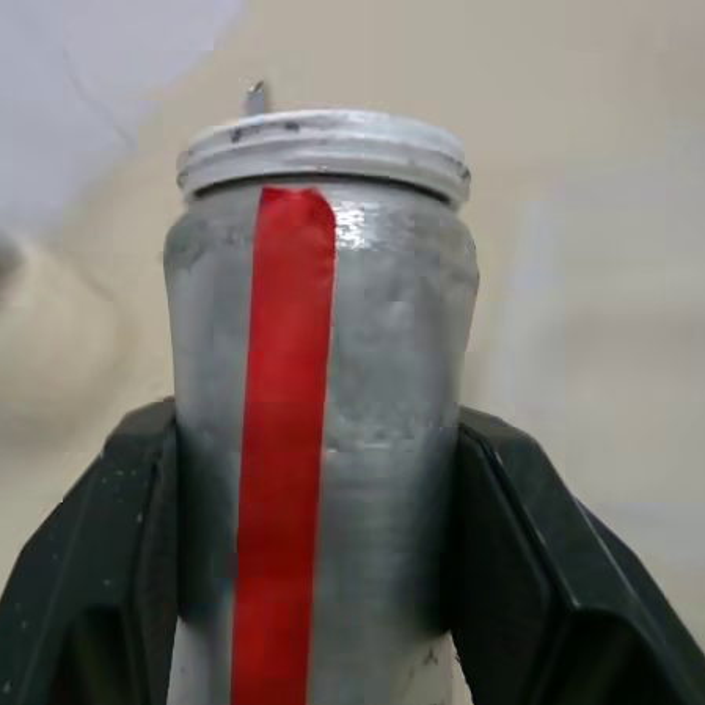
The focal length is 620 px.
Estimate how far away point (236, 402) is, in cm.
7.2
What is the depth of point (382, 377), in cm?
7.0
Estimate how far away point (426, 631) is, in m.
0.08
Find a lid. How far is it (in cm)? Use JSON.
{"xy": [300, 142], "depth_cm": 7.1}
